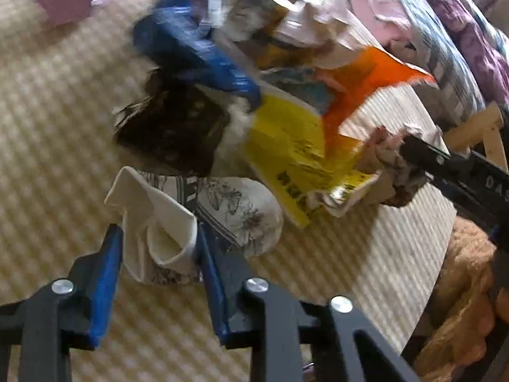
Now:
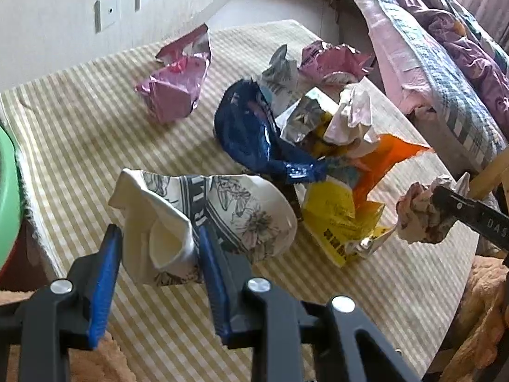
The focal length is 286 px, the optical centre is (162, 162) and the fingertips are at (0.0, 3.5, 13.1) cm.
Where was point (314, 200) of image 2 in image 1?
[263, 127]
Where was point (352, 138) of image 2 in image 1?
[323, 39]
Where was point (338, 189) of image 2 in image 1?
[300, 114]
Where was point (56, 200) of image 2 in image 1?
out of view
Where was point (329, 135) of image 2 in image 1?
[287, 33]
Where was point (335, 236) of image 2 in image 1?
[295, 181]
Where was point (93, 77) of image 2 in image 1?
out of view
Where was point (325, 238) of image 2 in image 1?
[279, 183]
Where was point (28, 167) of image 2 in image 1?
out of view
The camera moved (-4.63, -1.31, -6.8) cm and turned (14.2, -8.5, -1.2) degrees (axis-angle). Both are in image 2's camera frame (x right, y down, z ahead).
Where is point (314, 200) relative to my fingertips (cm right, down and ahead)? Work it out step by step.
In image 1: (263, 127)
Lens distortion: too large to triangulate
Depth ≈ 20.7 cm
Right of the camera ≈ 12.3 cm
Down from the camera ≈ 3.1 cm
From the fingertips = (right, down, depth) − fingertips = (12.3, 3.1, 20.7) − (0.0, 3.5, 13.1) = (12.3, -0.4, 7.6) cm
Would closing now pinch that exact spot? no
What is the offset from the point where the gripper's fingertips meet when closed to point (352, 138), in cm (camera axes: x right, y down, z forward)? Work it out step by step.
In image 1: (323, 39)
Lens distortion: too large to triangulate
Depth ≈ 18.7 cm
Right of the camera ≈ 14.8 cm
Down from the camera ≈ -1.8 cm
From the fingertips = (right, down, depth) − fingertips = (14.8, -1.8, 18.7) − (0.0, 3.5, 13.1) = (14.8, -5.3, 5.6) cm
Would closing now pinch that exact spot? no
